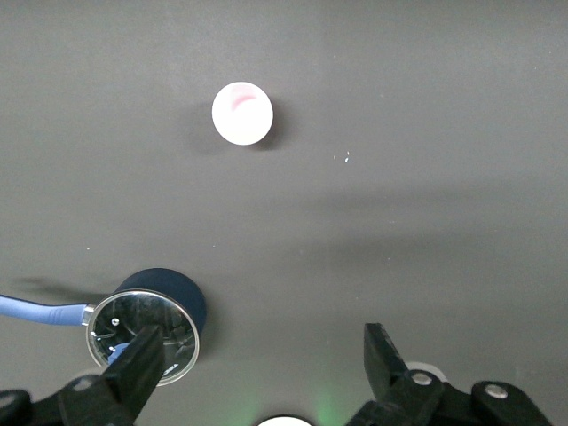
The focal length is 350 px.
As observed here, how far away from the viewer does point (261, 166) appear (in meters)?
0.530

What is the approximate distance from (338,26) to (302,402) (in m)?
0.654

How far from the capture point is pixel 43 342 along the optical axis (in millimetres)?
616

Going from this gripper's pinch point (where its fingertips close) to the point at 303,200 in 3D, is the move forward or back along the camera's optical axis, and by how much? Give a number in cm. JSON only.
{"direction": "forward", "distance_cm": 38.1}

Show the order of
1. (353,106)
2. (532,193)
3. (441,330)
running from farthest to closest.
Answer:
(441,330), (532,193), (353,106)

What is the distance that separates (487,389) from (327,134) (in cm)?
45.2

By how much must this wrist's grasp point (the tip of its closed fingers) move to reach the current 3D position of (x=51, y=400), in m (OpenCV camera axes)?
(-0.064, -0.004, -0.057)

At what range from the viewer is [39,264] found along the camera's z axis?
57.4 centimetres

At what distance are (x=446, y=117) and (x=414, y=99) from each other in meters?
0.058

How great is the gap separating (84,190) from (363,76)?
0.459 meters

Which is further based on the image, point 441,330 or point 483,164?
point 441,330

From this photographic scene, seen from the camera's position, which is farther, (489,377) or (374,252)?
(489,377)

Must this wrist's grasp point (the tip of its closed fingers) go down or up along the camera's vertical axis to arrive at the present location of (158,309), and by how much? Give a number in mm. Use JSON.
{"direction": "down", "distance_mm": 78}

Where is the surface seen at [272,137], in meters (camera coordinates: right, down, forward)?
(-0.021, -0.120, 0.517)

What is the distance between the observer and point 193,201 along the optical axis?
54.5cm

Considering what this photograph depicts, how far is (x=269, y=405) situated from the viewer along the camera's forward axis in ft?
2.179

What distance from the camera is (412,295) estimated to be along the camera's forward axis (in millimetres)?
597

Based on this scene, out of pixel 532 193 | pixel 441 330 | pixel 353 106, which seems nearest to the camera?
pixel 353 106

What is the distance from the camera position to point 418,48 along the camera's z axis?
48.1 cm

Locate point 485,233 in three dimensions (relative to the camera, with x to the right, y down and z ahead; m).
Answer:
(0.329, 0.028, 0.564)

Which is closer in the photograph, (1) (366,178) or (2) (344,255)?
(1) (366,178)

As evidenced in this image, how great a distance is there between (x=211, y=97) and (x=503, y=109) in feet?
1.417

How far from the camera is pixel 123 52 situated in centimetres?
48.1

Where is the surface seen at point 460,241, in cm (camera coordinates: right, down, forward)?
(28.8, 4.2, 56.8)

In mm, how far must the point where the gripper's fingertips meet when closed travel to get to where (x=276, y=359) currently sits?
511

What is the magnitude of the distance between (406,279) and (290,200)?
9.57 inches

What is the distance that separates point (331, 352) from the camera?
2.066ft
